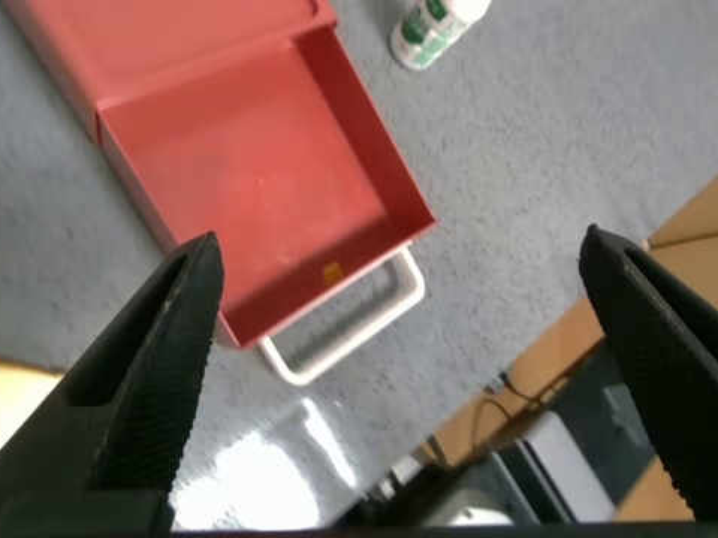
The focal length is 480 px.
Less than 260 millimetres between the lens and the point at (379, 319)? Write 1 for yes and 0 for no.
0
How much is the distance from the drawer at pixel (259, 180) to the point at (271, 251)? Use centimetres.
6.1
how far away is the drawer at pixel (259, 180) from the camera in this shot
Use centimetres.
40.5
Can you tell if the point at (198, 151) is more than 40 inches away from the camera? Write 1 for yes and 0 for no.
0
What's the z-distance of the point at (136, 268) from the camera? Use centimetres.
35.6
